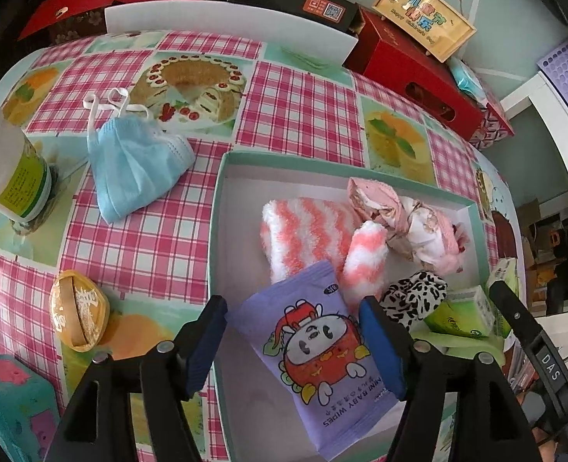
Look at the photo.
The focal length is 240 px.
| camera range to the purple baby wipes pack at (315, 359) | 10.4 centimeters |
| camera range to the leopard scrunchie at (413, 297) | 13.0 centimeters |
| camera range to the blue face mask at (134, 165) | 13.5 centimeters |
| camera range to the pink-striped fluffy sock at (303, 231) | 12.8 centimeters |
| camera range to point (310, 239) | 12.9 centimeters |
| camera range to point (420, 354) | 6.6 centimeters |
